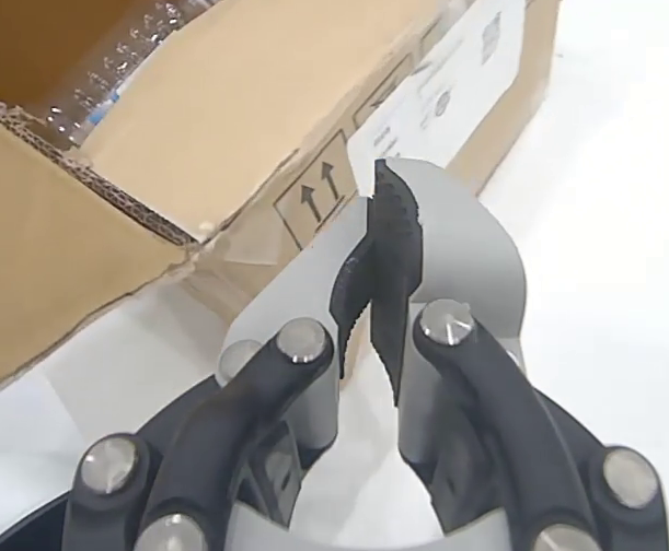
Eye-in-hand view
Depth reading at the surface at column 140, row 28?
14.7 inches
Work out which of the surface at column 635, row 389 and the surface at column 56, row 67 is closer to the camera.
The surface at column 635, row 389
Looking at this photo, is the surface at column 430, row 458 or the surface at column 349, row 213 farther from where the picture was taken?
The surface at column 349, row 213
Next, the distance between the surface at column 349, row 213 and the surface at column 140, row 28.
13.3 inches
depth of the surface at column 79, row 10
13.8 inches
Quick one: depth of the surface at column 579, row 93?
12.7 inches
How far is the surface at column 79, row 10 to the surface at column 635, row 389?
16.3 inches
